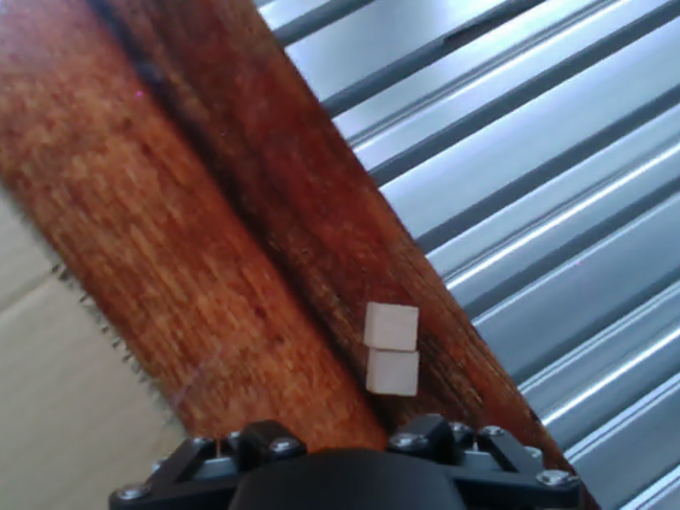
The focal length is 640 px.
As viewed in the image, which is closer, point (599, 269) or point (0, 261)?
point (0, 261)

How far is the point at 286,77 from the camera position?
0.30m

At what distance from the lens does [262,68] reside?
301mm

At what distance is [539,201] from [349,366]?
123mm

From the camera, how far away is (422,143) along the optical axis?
30.9cm

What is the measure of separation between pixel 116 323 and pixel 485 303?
0.17 meters

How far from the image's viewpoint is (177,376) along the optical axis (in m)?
0.29

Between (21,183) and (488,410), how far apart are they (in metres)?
0.24

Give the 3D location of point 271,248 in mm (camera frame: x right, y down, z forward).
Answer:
(-32, -3, 297)

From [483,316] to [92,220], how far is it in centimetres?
18.6

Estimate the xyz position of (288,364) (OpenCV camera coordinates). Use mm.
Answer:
(-24, 50, 295)

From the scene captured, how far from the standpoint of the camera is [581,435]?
1.016 feet

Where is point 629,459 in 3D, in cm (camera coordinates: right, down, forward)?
(14.2, 10.0, 31.2)

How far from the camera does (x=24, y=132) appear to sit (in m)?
0.29

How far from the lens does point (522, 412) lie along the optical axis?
0.31 meters

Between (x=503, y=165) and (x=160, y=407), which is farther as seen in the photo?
(x=503, y=165)

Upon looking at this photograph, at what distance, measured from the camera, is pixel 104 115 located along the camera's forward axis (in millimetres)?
292

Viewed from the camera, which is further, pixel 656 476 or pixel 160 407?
pixel 656 476

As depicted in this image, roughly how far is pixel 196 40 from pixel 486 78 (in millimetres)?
141

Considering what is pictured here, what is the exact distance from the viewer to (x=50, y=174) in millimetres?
288

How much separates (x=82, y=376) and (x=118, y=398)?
1.8 cm
